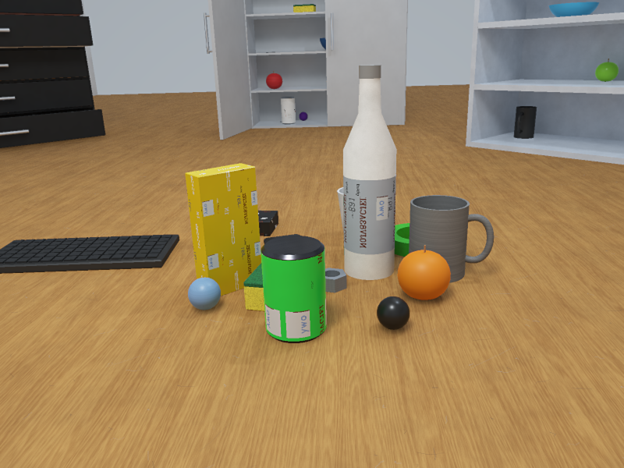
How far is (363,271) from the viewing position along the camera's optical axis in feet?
2.557

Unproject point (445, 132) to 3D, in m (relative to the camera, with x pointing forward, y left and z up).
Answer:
(2.133, -0.538, 0.406)

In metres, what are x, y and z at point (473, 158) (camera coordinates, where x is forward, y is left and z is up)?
(1.617, -0.494, 0.230)

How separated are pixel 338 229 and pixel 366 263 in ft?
0.793

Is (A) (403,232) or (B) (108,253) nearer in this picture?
(B) (108,253)

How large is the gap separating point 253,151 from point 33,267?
1093 mm

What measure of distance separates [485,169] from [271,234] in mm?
751

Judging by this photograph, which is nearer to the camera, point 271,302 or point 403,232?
point 271,302

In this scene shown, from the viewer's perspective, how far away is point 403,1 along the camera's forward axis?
2226mm

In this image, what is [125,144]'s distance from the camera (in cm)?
210.1

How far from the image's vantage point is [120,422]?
0.492m

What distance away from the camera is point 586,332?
24.38 inches

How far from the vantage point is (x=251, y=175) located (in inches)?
28.73

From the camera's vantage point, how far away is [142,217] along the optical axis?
3.703ft

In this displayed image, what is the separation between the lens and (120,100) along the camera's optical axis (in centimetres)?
443.2

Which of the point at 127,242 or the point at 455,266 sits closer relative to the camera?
the point at 455,266

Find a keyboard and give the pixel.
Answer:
(86, 253)

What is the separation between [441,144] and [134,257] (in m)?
1.305

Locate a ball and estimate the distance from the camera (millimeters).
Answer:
(203, 293), 682 millimeters
